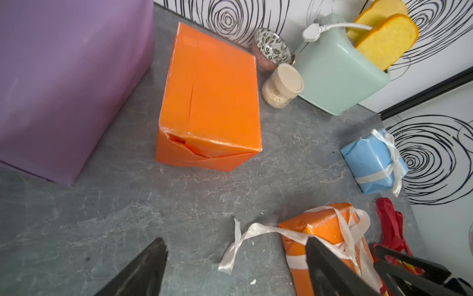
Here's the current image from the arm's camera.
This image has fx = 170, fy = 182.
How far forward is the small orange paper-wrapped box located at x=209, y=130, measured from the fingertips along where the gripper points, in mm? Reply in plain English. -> Looking down the gripper's axis, the fingertips are behind the small orange paper-wrapped box located at x=209, y=130 by 136mm.
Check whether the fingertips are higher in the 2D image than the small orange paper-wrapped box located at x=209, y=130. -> No.
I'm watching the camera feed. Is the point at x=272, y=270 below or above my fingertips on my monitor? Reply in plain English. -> The point at x=272, y=270 appears below the fingertips in the shot.
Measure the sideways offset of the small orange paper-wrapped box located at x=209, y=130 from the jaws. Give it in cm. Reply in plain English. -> Compared with the fingertips, the small orange paper-wrapped box located at x=209, y=130 sits off to the side by 3cm to the left.
